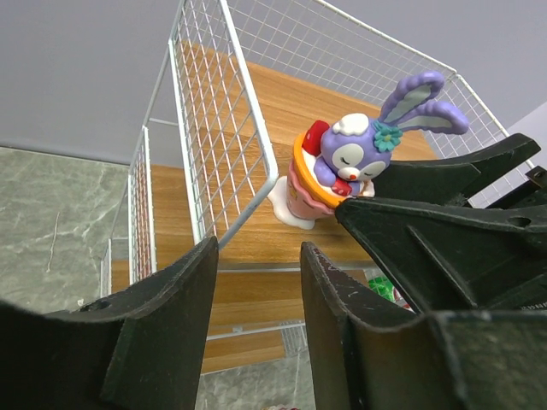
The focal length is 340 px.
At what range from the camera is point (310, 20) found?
452 mm

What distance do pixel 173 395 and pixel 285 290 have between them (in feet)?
0.974

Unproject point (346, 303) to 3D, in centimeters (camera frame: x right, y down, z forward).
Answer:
(1.7, 2.3, 7.9)

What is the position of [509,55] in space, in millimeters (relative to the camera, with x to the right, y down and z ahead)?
(424, -270, 591)

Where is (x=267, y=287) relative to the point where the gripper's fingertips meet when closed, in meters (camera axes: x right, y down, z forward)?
(0.000, 0.071, 0.219)

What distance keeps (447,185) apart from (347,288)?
156mm

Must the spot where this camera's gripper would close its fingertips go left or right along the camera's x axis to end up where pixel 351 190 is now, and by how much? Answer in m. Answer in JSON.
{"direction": "right", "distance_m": 0.046}

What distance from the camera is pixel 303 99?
0.976ft

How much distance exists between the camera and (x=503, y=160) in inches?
7.99

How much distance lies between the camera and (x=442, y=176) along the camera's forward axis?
8.22 inches

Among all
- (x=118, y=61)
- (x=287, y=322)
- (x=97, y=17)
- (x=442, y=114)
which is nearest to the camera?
(x=442, y=114)

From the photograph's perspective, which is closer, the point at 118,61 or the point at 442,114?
the point at 442,114

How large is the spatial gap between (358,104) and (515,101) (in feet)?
1.846

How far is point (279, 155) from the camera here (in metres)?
0.236

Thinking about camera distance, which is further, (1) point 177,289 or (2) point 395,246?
(2) point 395,246

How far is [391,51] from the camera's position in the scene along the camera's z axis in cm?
52.9

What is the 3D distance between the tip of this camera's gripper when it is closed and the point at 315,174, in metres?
0.047

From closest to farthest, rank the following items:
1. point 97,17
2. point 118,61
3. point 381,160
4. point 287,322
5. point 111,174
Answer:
1. point 381,160
2. point 287,322
3. point 97,17
4. point 118,61
5. point 111,174

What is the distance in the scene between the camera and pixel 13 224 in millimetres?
506

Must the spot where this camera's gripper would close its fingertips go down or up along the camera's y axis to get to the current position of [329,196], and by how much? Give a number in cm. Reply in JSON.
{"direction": "up", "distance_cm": 2.3}

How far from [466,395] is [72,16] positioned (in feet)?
1.757

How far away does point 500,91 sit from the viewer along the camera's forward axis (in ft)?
2.193

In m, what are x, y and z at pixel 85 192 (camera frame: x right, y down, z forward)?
(-0.332, -0.026, 0.589)

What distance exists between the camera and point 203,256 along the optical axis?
0.394 feet

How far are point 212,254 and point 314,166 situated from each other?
0.225ft

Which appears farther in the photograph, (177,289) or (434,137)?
(434,137)

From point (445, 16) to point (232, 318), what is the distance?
529 mm
